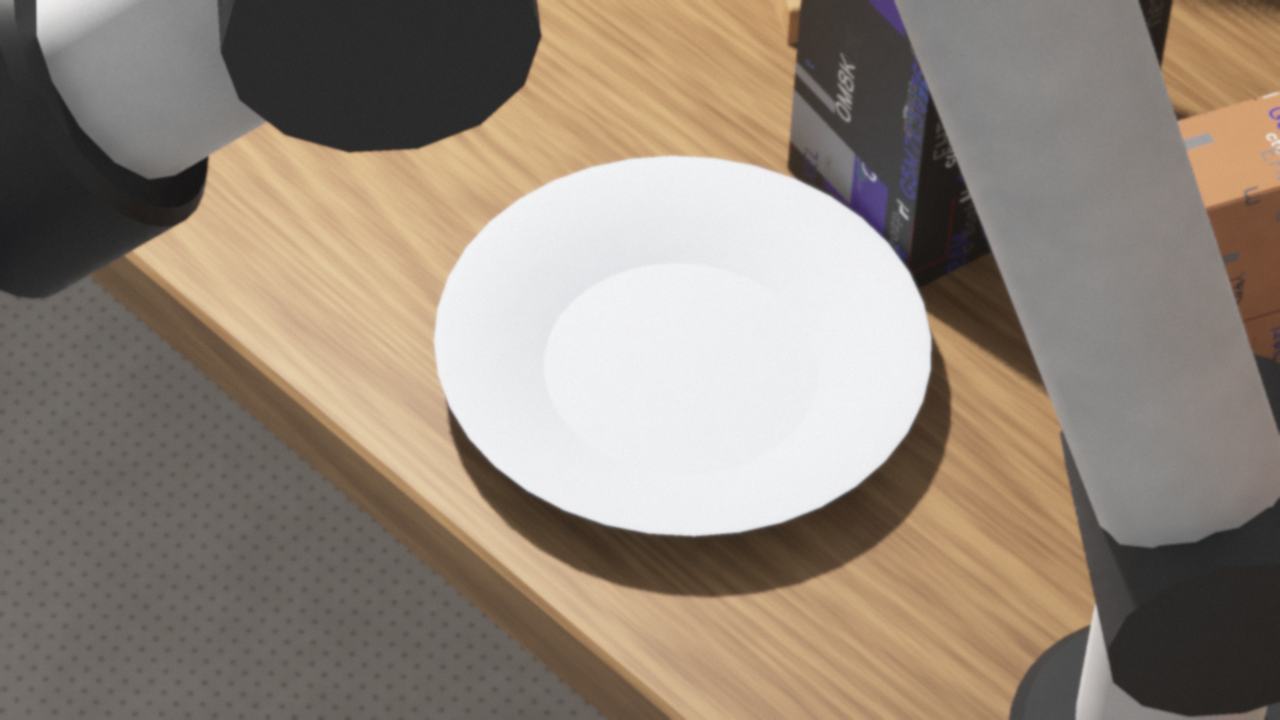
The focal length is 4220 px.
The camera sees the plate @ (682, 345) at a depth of 127 cm.
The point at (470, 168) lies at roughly 132 cm from the camera.
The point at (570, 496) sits 122 cm from the camera.
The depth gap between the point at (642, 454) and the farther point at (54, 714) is 77 cm.
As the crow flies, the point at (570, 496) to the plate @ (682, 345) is 8 cm.
